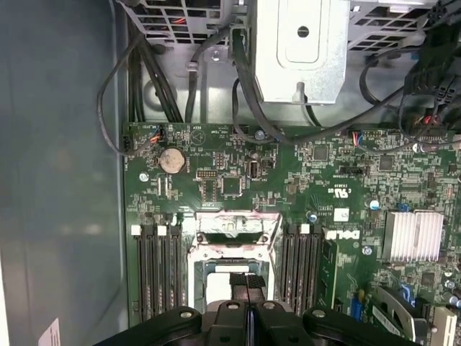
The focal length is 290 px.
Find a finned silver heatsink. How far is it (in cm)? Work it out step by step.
Position in the image: (412, 233)
Endpoints: (385, 235), (440, 238)
Size in pixels = sqrt((440 - 385)**2 + (238 - 235)**2) = 55 px
Real size ~ 4.6 cm
Distance = focal length * real size / size in pixels = 290 * 4.6 / 55 = 24.3 cm
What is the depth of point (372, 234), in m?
0.253
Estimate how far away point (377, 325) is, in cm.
22.5
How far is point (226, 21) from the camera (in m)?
0.180
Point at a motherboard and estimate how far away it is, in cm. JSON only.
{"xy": [348, 230], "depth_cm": 25.2}
